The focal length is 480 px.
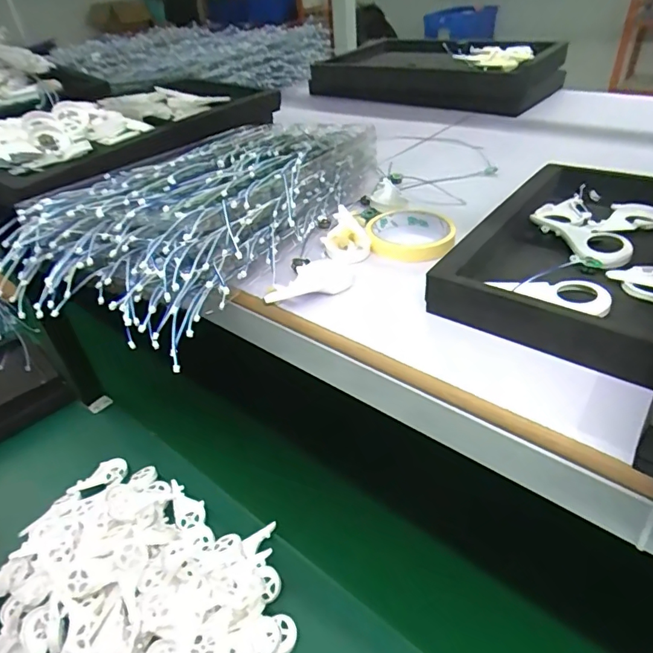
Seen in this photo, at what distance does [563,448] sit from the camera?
286 millimetres

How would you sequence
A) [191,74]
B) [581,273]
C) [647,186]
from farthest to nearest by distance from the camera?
[191,74] > [647,186] > [581,273]

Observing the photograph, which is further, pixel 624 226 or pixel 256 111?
pixel 256 111

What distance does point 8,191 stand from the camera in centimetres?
53.9

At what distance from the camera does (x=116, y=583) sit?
2.106 ft

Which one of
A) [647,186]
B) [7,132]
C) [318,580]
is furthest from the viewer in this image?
[318,580]

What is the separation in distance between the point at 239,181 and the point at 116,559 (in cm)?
52.8

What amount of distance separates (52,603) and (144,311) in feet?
1.667

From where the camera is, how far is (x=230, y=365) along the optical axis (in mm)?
978

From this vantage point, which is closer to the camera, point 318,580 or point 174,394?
point 318,580

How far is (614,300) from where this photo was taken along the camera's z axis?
35.8 centimetres

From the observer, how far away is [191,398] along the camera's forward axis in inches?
39.64

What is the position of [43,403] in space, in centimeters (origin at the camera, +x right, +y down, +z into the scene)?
(-56.5, 15.3, 95.4)

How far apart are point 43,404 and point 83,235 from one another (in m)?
0.683

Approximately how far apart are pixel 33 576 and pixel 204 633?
0.277m

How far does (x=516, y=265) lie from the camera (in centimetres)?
43.9

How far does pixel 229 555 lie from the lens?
0.686 meters

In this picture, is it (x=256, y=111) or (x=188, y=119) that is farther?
(x=256, y=111)

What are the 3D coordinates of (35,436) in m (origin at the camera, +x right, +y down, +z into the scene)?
(-0.572, 0.217, 0.943)

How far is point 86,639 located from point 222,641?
0.559 feet

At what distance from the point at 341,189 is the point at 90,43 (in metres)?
1.071

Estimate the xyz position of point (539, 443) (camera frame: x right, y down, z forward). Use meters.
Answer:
(0.132, 0.073, 0.296)

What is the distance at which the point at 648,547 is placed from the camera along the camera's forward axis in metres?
0.279
